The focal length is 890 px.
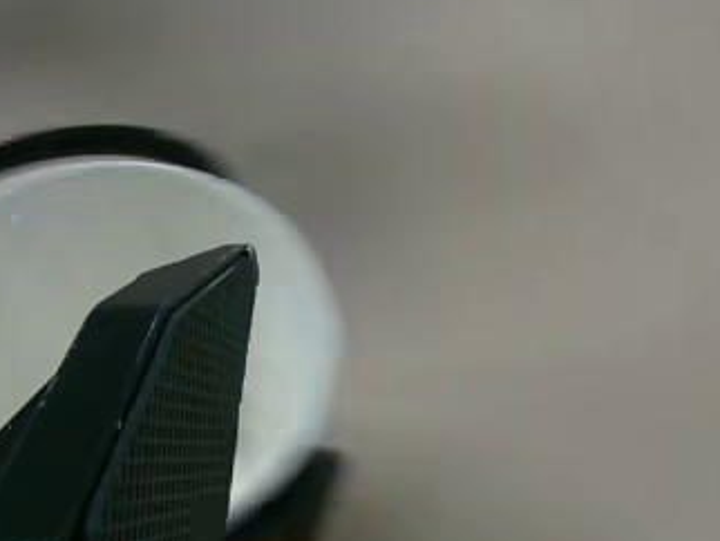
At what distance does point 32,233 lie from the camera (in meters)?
0.181

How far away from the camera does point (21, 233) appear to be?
179 mm

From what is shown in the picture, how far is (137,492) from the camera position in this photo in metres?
0.070

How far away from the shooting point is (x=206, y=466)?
0.279 feet

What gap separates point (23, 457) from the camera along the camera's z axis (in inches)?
2.67

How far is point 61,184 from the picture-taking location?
0.181 metres

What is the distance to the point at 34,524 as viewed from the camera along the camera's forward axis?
6.3cm
